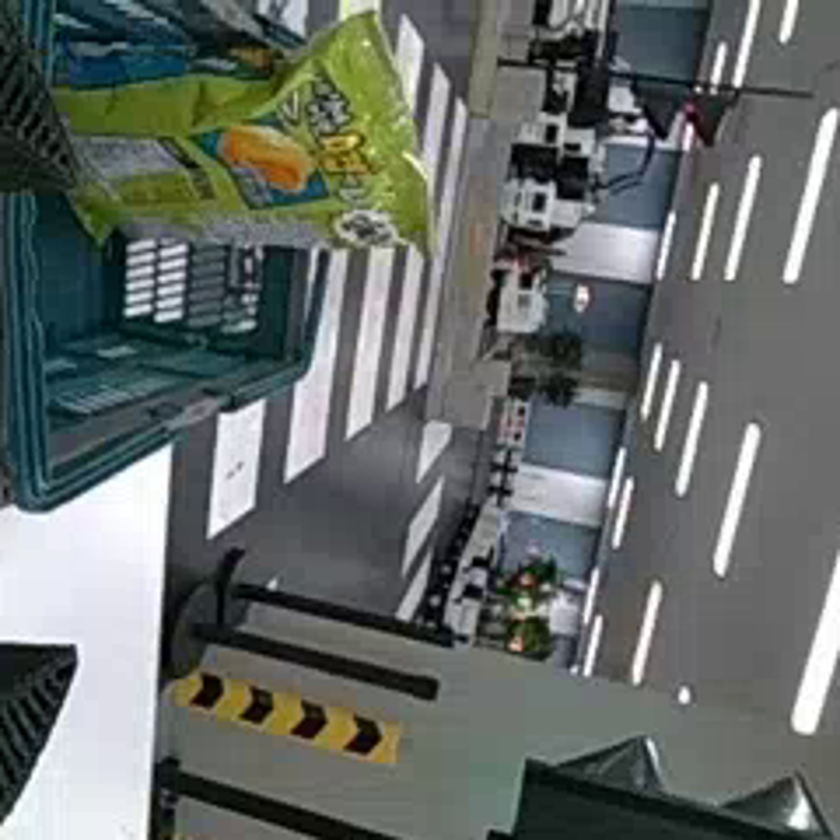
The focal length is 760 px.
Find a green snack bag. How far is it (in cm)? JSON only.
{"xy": [246, 148], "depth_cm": 37.0}
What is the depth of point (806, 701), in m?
3.96
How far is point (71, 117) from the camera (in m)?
0.37
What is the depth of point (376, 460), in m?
5.20
